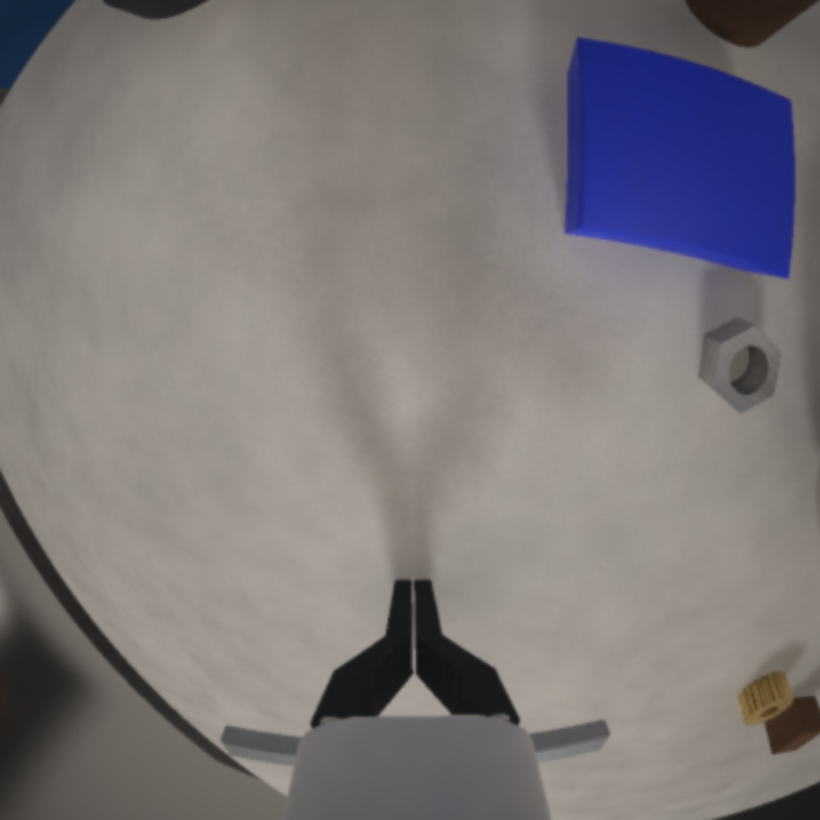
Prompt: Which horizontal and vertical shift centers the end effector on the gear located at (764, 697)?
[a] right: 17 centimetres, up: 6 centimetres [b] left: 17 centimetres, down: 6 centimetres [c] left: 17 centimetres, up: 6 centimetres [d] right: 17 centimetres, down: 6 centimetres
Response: d

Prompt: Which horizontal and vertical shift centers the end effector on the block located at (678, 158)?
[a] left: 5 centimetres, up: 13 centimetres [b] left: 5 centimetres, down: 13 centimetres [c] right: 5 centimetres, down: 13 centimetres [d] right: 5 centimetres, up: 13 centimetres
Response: d

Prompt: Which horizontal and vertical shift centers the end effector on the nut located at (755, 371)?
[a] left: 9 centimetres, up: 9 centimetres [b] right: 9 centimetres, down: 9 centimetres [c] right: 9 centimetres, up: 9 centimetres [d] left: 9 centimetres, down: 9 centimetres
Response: c

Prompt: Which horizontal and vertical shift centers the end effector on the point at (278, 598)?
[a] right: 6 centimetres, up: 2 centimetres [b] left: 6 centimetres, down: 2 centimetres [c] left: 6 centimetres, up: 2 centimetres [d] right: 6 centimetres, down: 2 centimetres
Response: b

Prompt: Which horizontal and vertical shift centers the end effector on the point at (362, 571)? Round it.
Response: Left: 2 centimetres, up: 1 centimetre

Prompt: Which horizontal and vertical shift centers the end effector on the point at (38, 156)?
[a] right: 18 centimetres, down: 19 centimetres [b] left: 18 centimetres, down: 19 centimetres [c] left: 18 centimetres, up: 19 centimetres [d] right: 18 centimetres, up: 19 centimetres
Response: c

